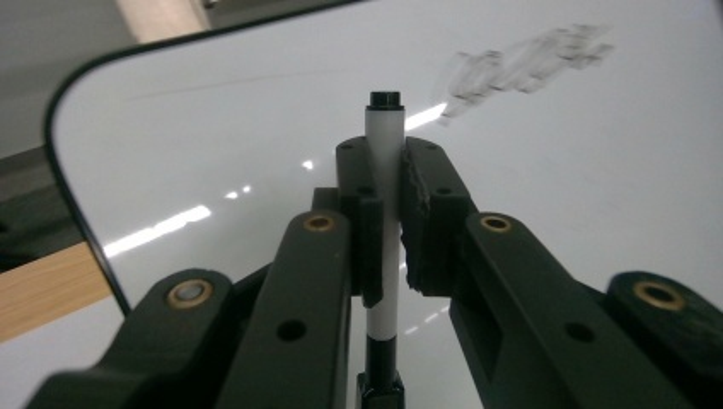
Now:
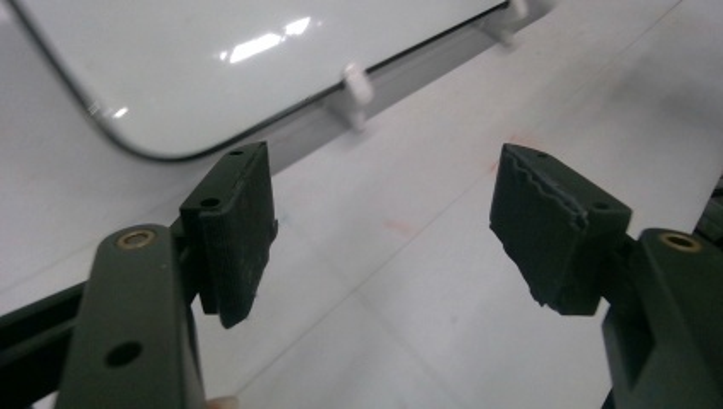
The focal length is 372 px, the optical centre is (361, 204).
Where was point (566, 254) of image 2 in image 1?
on the gripper
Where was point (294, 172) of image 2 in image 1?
out of view
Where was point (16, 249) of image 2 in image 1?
out of view
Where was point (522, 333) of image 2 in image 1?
out of view
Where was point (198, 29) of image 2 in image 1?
out of view
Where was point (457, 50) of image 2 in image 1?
out of view
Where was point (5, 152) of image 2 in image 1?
out of view
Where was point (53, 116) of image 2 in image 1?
out of view
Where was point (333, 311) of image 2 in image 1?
out of view
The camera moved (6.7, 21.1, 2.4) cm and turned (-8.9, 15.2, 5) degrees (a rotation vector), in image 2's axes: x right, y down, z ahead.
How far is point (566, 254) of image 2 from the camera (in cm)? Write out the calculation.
In image 1: it moves with the camera, so can't triangulate
Depth by eye ~ 8.0 cm
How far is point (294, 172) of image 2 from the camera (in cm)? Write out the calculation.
In image 1: out of view, so can't triangulate
Depth by eye ~ 20.0 cm
